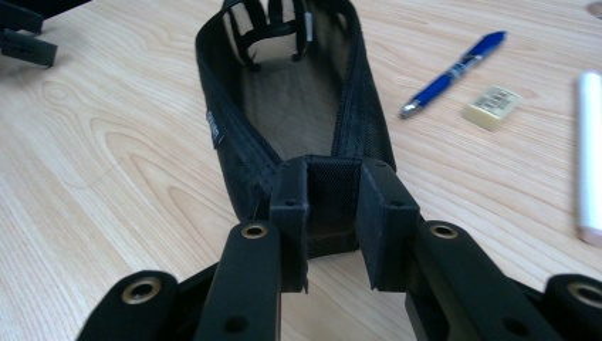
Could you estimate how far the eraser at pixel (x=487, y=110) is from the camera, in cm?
20.6 centimetres
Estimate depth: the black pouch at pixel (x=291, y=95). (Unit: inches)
9.8 inches
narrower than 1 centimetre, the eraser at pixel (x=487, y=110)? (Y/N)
N
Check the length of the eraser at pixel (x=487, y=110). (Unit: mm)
33 millimetres
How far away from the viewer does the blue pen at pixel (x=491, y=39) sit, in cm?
26.5 centimetres
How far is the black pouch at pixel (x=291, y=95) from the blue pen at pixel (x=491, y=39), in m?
0.181 metres
